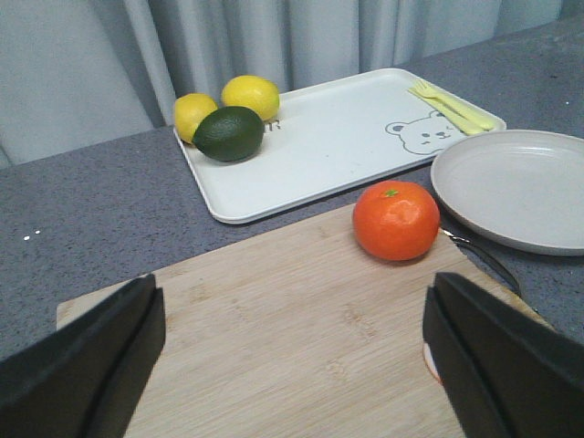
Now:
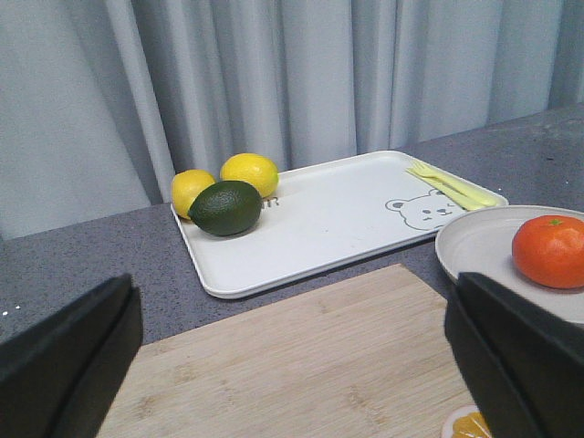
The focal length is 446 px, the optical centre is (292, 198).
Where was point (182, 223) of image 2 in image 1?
[185, 147]
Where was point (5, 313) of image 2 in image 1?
[26, 238]
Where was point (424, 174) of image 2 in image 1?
[426, 95]
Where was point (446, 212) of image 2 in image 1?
[445, 135]
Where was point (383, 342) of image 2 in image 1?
[377, 265]
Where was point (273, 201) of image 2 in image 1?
[274, 124]
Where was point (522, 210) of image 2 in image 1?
[517, 134]
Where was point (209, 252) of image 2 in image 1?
[214, 178]
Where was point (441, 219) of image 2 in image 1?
[439, 143]
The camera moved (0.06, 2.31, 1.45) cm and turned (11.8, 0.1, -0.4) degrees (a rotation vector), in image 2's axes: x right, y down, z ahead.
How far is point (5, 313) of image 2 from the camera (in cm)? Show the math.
Same point in image 1: (26, 238)
Lens distortion: small
With the camera's turn undone = (26, 238) rotated by (-11.8, -0.1, 0.4) degrees = (13, 332)
Parallax in y = 332 - 313 = 19 px
Pixels from centre = 332 - 198 = 134 px
Depth = (focal length · move down - pixels from centre · move ahead) / parallax = (446 · 2.31 - 134 · 1.45) / 19 = (1030.26 - 194.3) / 19 = 835.96 / 19 = 44.0 cm
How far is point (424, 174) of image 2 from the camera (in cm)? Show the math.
Same point in image 1: (426, 95)
Lens distortion: small
With the camera's turn undone = (426, 95) rotated by (-11.8, -0.1, 0.4) degrees = (422, 190)
Parallax in y = 190 - 174 = 16 px
Pixels from centre = 190 - 198 = -8 px
Depth = (focal length · move down - pixels from centre · move ahead) / parallax = (446 · 2.31 - (-8) · 1.45) / 16 = (1030.26 - (-11.6)) / 16 = 1041.86 / 16 = 65.1 cm
